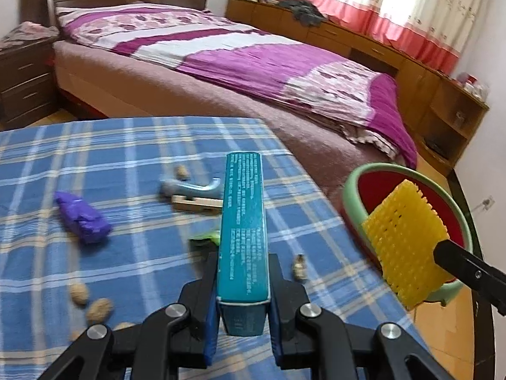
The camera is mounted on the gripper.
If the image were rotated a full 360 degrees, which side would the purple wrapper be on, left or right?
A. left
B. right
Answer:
A.
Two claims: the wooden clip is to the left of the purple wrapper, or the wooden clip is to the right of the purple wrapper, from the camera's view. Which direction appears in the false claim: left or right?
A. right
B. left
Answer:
B.
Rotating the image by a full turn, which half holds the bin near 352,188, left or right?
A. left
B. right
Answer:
B.
